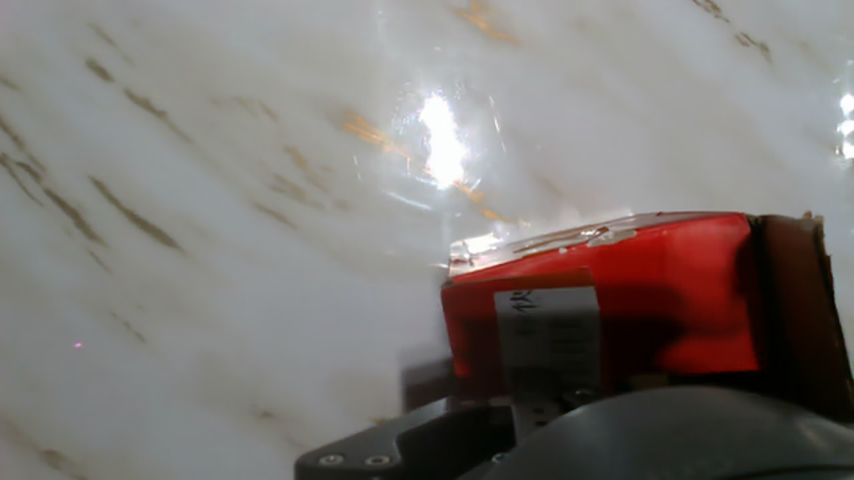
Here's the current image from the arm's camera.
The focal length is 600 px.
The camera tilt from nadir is 3°.
